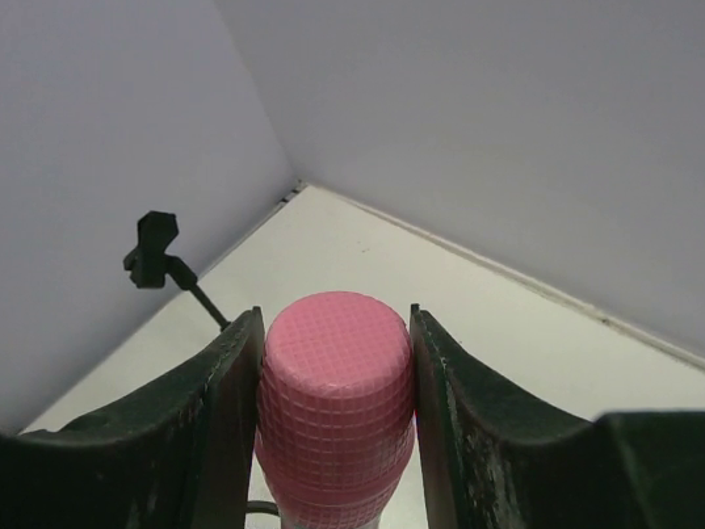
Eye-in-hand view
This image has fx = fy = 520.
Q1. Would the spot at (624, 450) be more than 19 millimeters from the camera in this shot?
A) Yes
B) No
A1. A) Yes

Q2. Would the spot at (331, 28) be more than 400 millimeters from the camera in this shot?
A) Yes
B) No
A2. A) Yes

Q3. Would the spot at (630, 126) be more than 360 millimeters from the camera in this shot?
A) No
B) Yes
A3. B) Yes

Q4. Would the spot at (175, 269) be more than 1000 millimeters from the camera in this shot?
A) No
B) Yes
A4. A) No

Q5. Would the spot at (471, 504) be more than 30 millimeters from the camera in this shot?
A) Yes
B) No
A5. A) Yes

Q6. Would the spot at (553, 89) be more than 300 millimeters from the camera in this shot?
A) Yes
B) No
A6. A) Yes

